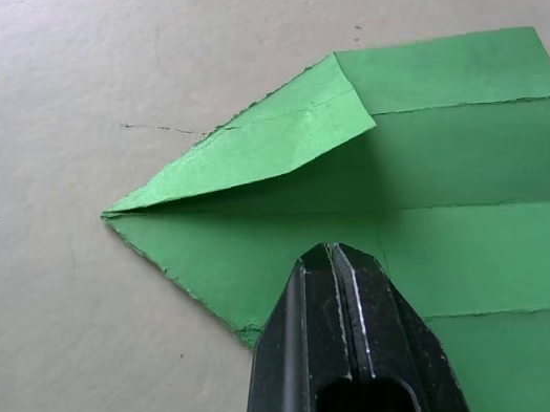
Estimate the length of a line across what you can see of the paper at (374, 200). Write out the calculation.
Real size ~ 10.5 cm
Edges: (287, 83), (509, 383)
Apparent size = sqrt((509 - 287)**2 + (383 - 83)**2) = 373 px
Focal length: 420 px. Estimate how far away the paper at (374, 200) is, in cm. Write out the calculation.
Depth = focal length * real size / apparent size = 420 * 10.5 / 373 = 11.8 cm
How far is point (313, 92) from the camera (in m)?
0.129
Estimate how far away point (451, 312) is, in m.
0.097
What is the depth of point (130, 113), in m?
0.123
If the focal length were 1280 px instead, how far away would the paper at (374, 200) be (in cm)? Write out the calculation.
Depth = focal length * real size / apparent size = 1280 * 10.5 / 373 = 36.0 cm
